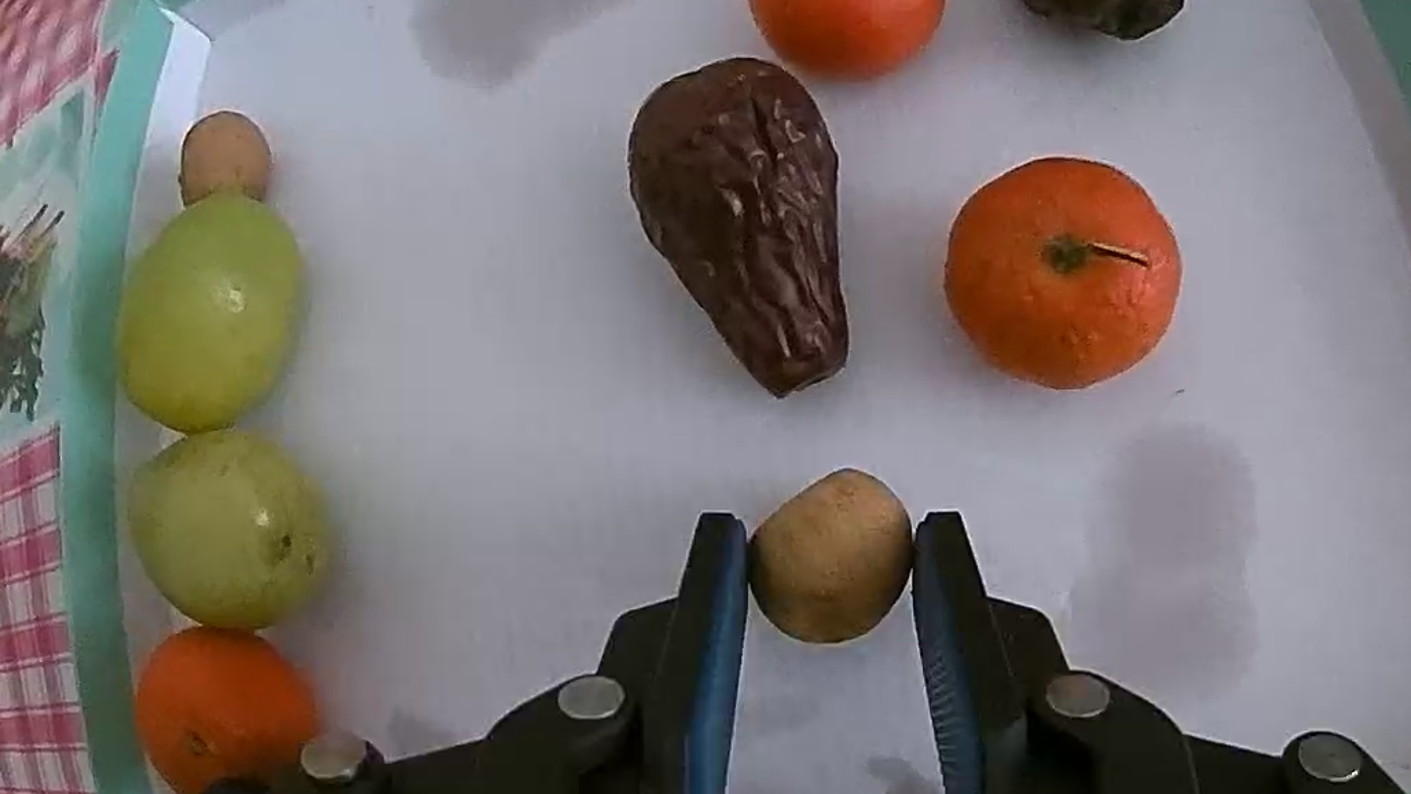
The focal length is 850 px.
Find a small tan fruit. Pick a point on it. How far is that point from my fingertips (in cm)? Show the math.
Where the fingertips would meet: pixel (827, 555), depth: about 12.9 cm
Small tan fruit: pixel (831, 556), depth: about 11.7 cm
Forward = object depth - fingertip depth = 11.7 - 12.9 = -1.2 cm
Right of the fingertips: about 0.0 cm
Down from the fingertips: about -0.3 cm
Distance = sqrt(forward^2 + right^2 + down^2) = sqrt((-1.2)^2 + 0.0^2 + (-0.3)^2) = 1.2 cm
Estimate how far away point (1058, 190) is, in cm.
12.2
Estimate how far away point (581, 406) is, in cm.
15.2
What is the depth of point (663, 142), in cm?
13.2
